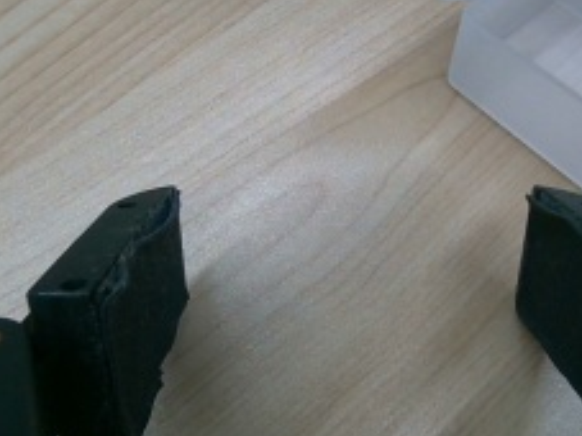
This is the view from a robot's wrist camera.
Calculate the distance from the spot at pixel (175, 57) to the spot at pixel (173, 60). Measure in centimeters.
0.1 cm

If I'm looking through this camera, how far away is the spot at pixel (291, 152)?
A) 8.5 cm
B) 12.3 cm
C) 17.7 cm
B

What depth would a depth sensor at the camera report for the spot at pixel (357, 250)?
A) 11.1 cm
B) 5.8 cm
A

Depth estimate for the spot at pixel (173, 60), please.
A) 28.8 cm
B) 13.6 cm
B

How far is the spot at pixel (357, 250) from the spot at pixel (324, 144)?
A) 0.9 cm
B) 4.5 cm
C) 1.6 cm
D) 2.6 cm
D

the camera and the spot at pixel (26, 55) less than 30 cm apart?
A) Yes
B) No
A

camera to the spot at pixel (175, 57) distance pls
A) 13.6 cm
B) 19.3 cm
A

the depth at the spot at pixel (167, 73)?
A) 2.8 cm
B) 1.3 cm
C) 13.4 cm
D) 6.1 cm
C

